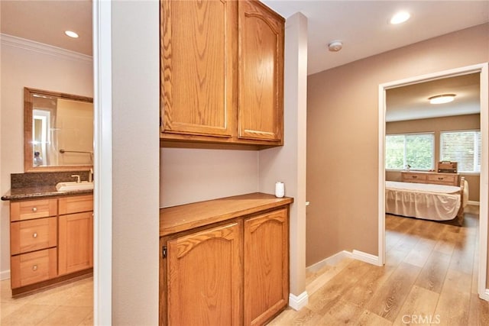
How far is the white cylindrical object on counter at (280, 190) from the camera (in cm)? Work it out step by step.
Edge pixels: (279, 181), (279, 198)
Real size ≈ 14.0 cm
Apparent size = 198 − 181 = 17 px
Focal length ≈ 220 px
Distance = focal length × real size ÷ apparent size = 220 × 14.0 ÷ 17 = 181.2 cm
